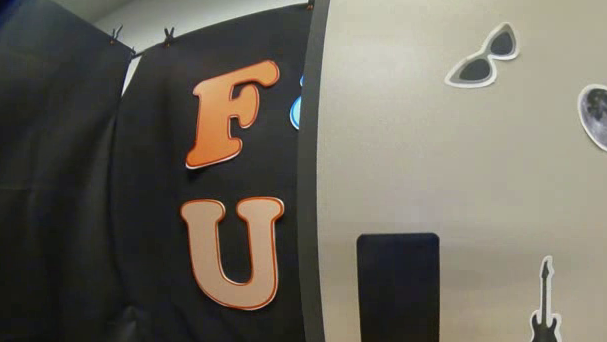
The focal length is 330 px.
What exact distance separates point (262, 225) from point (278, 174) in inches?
5.29

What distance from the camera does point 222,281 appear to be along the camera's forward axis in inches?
29.37

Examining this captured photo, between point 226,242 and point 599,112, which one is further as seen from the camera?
point 226,242

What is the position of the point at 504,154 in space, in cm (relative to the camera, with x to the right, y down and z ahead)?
(10.6, -1.4, 15.3)

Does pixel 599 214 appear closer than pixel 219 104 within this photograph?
Yes

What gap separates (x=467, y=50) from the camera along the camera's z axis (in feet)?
0.56

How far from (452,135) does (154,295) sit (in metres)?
0.92

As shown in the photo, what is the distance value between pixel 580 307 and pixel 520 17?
0.22 metres

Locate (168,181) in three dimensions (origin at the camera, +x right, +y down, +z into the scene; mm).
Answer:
(-379, 16, 860)

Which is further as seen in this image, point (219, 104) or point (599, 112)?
point (219, 104)

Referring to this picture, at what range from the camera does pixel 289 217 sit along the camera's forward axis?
0.70 meters

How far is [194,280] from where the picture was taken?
783 millimetres

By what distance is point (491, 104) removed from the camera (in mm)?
161

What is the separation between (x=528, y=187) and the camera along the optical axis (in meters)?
0.14

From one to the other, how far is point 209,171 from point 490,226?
0.75m

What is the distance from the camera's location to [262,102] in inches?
32.35

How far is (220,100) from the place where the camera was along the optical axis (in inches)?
34.24

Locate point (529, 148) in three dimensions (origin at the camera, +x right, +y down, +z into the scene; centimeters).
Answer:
(12.1, -1.9, 14.9)

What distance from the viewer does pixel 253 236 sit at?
729 millimetres

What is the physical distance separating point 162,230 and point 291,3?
2.769 ft

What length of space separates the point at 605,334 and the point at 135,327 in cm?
102.0
